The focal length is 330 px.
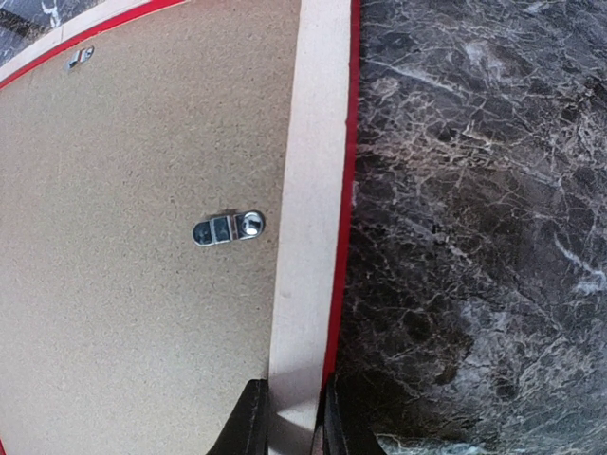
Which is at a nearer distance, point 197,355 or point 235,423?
point 235,423

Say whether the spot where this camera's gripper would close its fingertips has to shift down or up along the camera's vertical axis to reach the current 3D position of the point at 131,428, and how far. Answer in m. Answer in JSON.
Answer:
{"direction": "down", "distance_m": 0.043}

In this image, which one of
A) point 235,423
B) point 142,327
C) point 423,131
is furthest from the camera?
point 142,327

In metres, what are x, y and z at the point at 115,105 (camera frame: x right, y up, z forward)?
(-0.081, 0.055, 0.123)

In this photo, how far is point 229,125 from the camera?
10.7cm

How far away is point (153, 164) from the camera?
4.55 inches

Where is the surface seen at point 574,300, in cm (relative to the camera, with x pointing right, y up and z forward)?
(9.1, -2.3, 7.7)

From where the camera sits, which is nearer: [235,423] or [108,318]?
[235,423]

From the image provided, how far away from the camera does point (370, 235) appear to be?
3.88 inches

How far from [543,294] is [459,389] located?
41 mm

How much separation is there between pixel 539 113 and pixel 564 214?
0.034 meters

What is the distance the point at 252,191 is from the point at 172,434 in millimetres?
108

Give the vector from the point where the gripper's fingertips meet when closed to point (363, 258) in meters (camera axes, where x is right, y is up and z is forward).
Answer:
(0.021, 0.043, 0.006)

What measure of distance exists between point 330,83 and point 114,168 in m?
0.094

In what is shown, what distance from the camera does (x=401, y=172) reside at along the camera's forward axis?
0.096 m

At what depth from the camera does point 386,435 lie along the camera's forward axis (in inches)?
3.74

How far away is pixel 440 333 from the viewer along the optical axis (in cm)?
9.1

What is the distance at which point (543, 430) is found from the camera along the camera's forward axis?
77 millimetres

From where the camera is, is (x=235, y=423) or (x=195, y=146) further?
(x=195, y=146)

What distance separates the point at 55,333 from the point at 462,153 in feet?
0.659

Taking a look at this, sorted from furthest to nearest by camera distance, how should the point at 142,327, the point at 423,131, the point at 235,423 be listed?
the point at 142,327
the point at 423,131
the point at 235,423

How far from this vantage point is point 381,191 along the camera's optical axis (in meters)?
0.098

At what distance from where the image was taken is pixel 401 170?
96 millimetres

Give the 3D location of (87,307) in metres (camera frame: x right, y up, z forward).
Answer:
(-0.095, -0.036, 0.125)

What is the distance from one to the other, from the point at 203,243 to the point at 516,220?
10.2 centimetres

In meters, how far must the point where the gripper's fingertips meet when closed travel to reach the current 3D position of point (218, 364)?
0.030

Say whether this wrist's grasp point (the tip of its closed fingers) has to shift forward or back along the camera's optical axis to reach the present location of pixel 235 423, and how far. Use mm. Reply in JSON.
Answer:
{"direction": "back", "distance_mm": 26}
